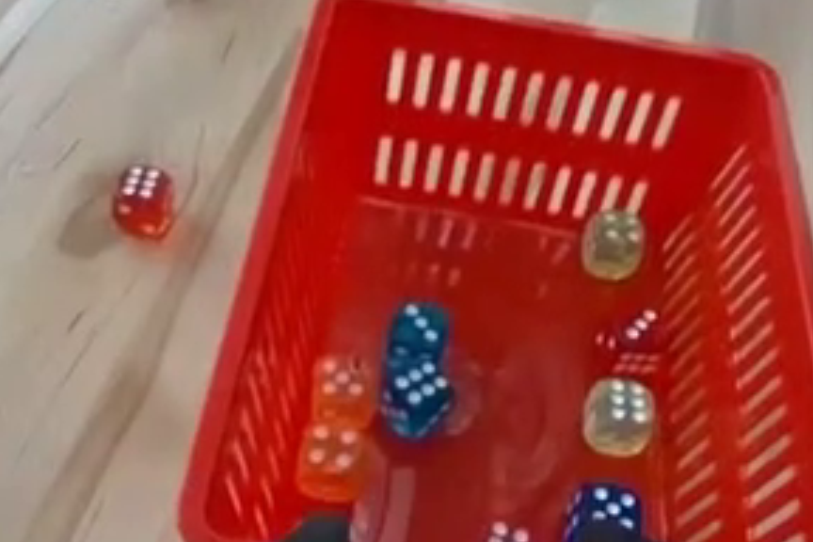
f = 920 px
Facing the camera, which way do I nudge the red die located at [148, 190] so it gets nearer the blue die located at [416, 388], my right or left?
Left.
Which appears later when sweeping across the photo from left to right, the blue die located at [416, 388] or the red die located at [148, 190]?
The blue die.
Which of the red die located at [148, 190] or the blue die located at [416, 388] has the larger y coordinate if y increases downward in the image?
The blue die.
